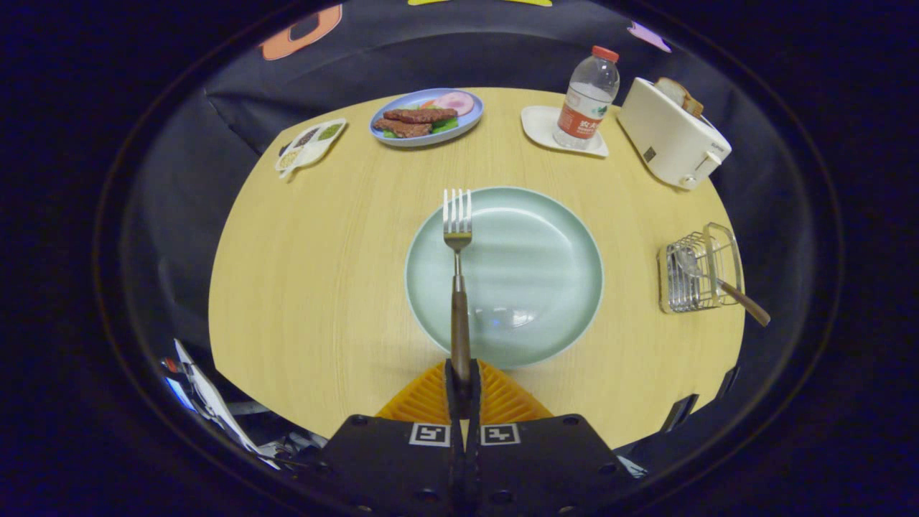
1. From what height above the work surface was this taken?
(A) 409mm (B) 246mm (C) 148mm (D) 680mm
(B) 246mm
